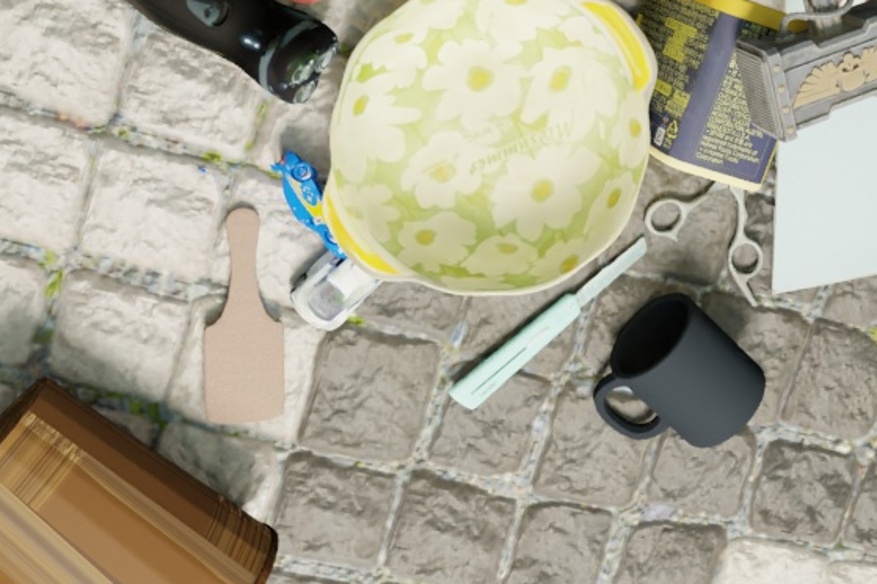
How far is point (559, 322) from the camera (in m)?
0.949
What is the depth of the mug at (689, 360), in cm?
96.2
